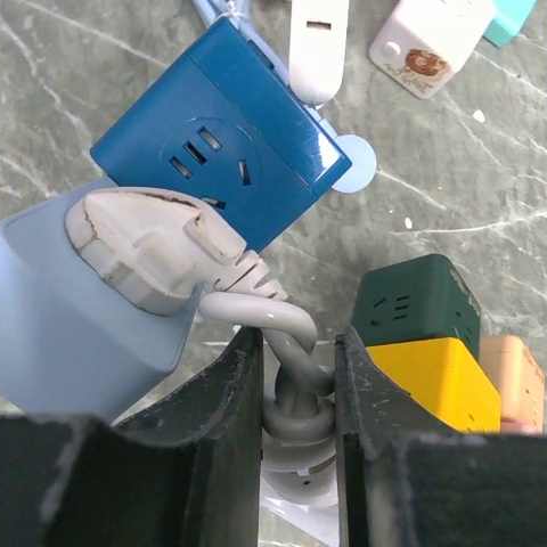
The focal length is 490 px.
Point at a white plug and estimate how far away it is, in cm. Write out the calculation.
Location: (309, 67)
Endpoints: (290, 50), (344, 53)
Span in pixels = sqrt((344 - 290)^2 + (53 - 50)^2) = 54 px
Actual span: about 1.6 cm
Distance = focal length * actual span / span in pixels = 490 * 1.6 / 54 = 14.5 cm
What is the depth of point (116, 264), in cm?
10.3
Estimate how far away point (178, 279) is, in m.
0.108
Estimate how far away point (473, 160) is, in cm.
37.6
